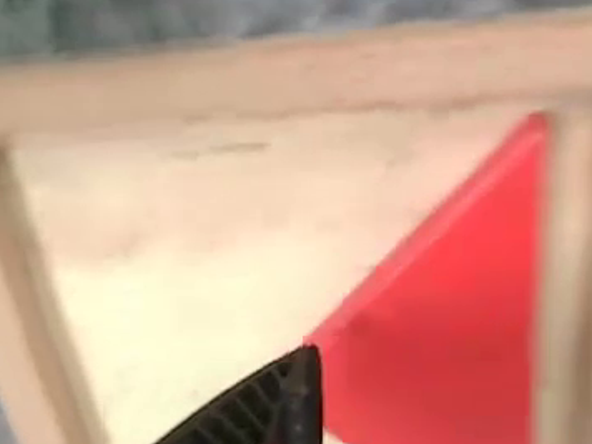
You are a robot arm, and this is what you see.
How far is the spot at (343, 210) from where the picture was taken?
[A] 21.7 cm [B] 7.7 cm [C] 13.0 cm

C

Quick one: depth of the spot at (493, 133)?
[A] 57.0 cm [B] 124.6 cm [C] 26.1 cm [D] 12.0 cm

D

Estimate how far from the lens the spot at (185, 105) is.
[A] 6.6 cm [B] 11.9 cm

B

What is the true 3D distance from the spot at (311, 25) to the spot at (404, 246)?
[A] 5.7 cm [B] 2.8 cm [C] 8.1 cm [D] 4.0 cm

D

